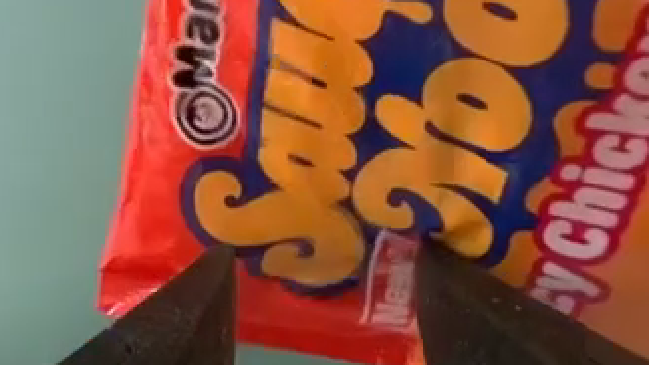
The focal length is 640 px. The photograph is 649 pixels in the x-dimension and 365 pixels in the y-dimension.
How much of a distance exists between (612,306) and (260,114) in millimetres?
57

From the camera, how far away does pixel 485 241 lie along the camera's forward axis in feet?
0.314

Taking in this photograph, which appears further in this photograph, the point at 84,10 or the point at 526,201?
the point at 84,10

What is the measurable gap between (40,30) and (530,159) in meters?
0.106

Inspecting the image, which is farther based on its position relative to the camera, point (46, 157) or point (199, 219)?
point (46, 157)

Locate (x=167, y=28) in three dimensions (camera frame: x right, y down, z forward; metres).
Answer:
(-0.024, -0.023, 0.094)

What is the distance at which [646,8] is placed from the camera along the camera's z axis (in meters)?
0.079

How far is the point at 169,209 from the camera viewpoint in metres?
0.106

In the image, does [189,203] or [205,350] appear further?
[189,203]

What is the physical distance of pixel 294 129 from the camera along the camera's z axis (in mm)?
96

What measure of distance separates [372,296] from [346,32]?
4.4 centimetres

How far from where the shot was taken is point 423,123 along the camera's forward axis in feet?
0.298

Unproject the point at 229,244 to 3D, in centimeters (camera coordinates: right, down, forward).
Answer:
(-1.6, 1.0, 10.6)

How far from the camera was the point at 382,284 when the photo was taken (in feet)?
0.348

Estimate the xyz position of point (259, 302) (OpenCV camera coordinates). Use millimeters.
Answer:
(-12, 21, 112)

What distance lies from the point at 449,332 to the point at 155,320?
0.040 metres

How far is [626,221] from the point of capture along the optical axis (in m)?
0.089

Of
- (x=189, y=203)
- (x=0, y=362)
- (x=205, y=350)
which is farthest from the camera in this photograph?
(x=0, y=362)

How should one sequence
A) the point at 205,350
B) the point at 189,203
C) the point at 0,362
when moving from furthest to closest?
1. the point at 0,362
2. the point at 189,203
3. the point at 205,350

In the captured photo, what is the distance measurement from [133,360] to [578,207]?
0.200ft

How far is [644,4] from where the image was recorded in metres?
0.079

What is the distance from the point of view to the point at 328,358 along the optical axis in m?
0.126
